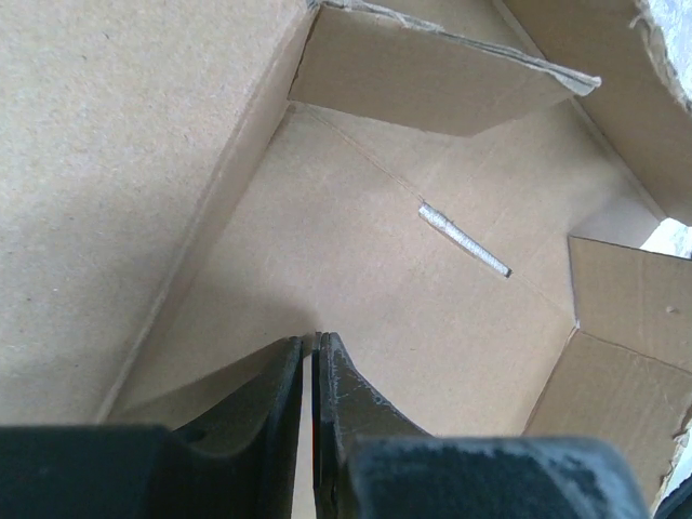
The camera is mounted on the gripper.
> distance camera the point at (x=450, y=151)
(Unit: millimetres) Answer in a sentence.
Looking through the camera, the point at (x=450, y=151) is about 168 millimetres away.
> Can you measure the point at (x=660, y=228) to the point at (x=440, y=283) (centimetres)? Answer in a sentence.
The vector from the point at (x=660, y=228) to the point at (x=440, y=283) has a length of 15.6 centimetres.
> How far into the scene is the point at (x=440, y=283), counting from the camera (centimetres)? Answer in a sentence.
In this image, the depth of the point at (x=440, y=283) is roughly 17.9 centimetres.
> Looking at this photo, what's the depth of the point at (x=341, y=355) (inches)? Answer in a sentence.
The camera sees the point at (x=341, y=355) at a depth of 4.7 inches.
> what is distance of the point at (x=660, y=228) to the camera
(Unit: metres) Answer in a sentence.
The distance between the lens and the point at (x=660, y=228) is 0.254 metres.
